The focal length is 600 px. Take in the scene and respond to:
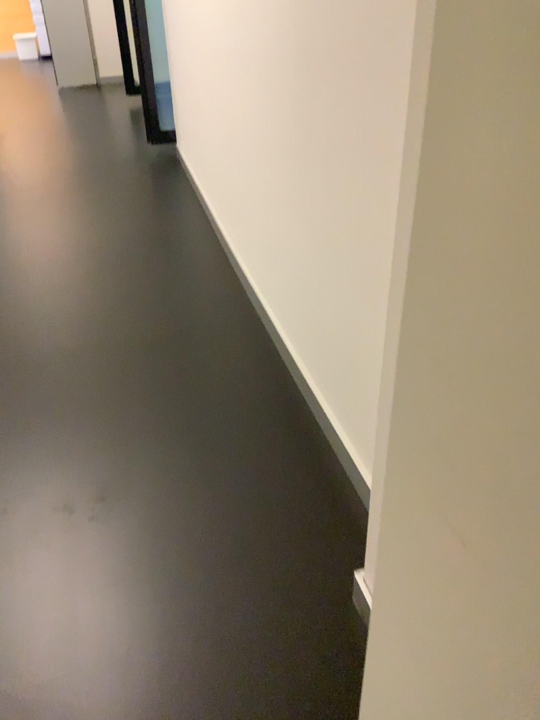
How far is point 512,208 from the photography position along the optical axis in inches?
14.8

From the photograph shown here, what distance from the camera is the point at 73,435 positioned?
173cm

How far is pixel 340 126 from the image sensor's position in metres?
1.25

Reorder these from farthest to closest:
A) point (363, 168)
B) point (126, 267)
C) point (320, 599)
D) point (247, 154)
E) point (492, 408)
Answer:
point (126, 267) → point (247, 154) → point (320, 599) → point (363, 168) → point (492, 408)

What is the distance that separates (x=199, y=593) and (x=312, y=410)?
0.66 m

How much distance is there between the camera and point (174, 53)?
11.0 feet

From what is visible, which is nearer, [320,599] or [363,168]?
[363,168]

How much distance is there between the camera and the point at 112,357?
6.80ft

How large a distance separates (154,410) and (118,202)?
78.2 inches

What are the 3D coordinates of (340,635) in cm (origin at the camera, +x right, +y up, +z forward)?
(14, -56, 118)

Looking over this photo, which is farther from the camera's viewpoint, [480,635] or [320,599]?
[320,599]

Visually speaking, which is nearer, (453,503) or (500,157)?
(500,157)

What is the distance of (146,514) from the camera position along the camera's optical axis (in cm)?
148

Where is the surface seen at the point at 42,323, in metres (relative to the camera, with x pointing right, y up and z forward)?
(-0.87, 0.11, 2.29)

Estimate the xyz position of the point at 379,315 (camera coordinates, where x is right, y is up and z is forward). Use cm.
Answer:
(22, 7, 121)

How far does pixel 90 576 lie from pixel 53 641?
0.15 meters

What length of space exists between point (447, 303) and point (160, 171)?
374 centimetres

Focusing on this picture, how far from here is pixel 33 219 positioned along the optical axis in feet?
10.7

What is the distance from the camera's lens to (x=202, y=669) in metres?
1.14

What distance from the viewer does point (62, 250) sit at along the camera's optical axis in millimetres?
2881

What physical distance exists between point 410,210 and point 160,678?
39.3 inches

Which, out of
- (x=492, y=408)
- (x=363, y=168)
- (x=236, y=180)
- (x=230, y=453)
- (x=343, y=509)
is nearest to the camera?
(x=492, y=408)

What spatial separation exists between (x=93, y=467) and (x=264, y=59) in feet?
4.09
